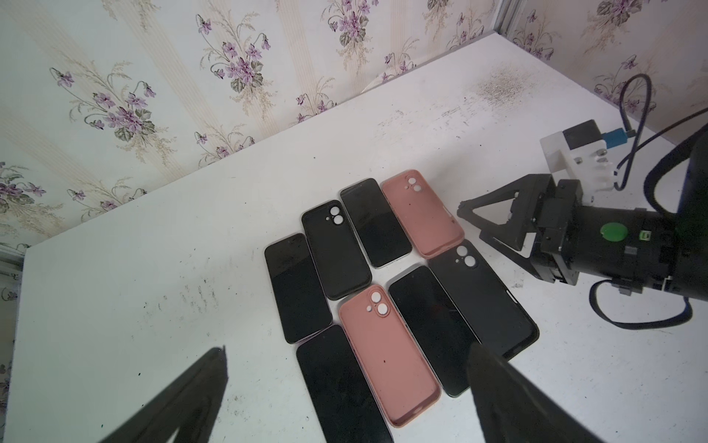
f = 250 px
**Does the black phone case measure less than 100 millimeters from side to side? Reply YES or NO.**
YES.

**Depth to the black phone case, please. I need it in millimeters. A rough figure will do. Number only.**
350

